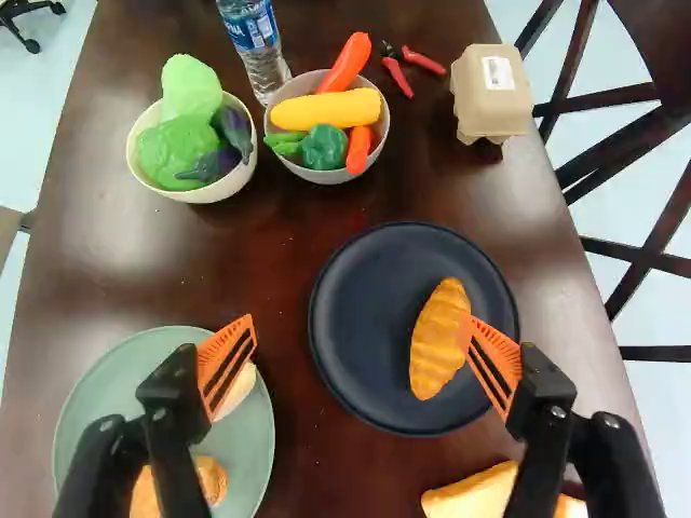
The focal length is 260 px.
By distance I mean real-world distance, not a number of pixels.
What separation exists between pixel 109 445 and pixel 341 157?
31.7 centimetres

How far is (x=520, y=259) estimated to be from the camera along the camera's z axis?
1.146ft

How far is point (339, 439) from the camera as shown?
0.294 m

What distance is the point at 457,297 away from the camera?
0.302 metres

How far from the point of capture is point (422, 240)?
34.7cm

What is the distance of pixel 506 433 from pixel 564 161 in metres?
1.368

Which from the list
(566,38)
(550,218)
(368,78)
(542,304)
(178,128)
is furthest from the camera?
(566,38)

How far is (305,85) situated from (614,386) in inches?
22.26

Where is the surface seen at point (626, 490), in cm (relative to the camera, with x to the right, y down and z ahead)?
(8.6, 7.0, 7.6)

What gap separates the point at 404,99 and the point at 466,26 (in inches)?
8.54

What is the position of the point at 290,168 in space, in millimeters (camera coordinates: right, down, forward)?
(-84, -130, 332)

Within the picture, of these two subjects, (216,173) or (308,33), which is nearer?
(216,173)

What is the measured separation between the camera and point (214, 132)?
32.1cm

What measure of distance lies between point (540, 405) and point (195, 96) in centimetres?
43.0

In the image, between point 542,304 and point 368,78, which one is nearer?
point 542,304

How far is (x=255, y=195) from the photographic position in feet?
1.246

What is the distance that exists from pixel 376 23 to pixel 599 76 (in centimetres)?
161.9

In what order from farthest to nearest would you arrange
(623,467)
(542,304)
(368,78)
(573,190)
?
1. (573,190)
2. (368,78)
3. (542,304)
4. (623,467)

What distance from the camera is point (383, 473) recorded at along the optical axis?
285mm

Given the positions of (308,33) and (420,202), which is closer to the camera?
(420,202)

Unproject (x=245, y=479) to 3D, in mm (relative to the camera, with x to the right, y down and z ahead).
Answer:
(-121, 231, 276)

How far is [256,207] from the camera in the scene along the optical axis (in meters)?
0.375

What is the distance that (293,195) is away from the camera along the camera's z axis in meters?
0.379
